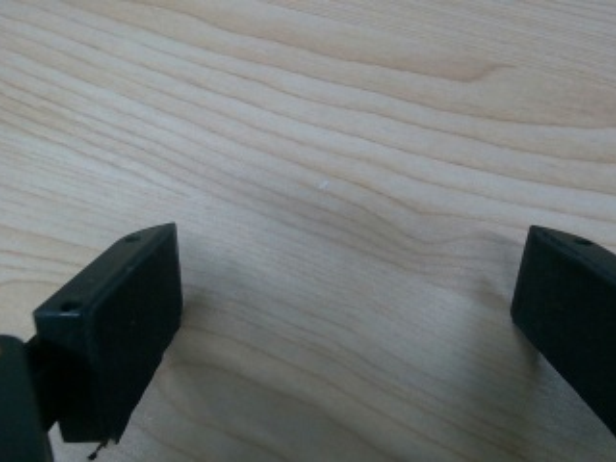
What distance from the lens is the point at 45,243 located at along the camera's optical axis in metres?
0.11

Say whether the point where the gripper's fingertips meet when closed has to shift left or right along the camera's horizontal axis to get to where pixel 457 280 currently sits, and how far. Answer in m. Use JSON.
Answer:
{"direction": "right", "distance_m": 0.030}

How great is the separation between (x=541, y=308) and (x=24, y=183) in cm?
13.8

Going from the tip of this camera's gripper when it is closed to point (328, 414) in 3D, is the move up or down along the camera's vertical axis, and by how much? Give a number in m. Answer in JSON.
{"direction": "down", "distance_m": 0.034}

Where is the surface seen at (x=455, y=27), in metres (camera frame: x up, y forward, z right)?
(0.073, 0.150, 0.053)

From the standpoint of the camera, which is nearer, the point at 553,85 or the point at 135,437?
the point at 135,437

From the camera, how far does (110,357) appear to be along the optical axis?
6.4 centimetres

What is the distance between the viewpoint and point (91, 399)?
62mm

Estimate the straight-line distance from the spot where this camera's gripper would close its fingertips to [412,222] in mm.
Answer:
22

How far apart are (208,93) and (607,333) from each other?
0.12 meters

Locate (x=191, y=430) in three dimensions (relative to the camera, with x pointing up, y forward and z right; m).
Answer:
(-0.044, 0.091, -0.026)

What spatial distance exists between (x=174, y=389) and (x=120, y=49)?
0.12 metres

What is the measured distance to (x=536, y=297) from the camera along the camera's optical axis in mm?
83

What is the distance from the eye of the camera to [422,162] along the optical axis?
123 millimetres

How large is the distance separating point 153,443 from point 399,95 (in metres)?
0.12

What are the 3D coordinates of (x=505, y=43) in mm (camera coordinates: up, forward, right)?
(66, 146, 69)

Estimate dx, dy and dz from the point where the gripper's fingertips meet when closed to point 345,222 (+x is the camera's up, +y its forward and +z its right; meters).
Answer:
(0.009, 0.002, 0.002)

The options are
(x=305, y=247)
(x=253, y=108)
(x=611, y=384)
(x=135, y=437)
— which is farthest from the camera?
(x=253, y=108)

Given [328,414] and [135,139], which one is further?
[135,139]

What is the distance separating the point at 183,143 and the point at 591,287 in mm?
109

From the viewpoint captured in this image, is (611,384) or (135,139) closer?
(611,384)

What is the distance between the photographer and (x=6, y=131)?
0.425 ft

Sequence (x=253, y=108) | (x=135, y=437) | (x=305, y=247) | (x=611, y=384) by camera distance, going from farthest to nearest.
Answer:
1. (x=253, y=108)
2. (x=305, y=247)
3. (x=135, y=437)
4. (x=611, y=384)

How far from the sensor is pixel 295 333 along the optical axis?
101 mm

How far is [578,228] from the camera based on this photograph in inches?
4.45

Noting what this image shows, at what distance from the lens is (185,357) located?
0.322 feet

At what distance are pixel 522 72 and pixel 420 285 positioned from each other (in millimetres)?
87
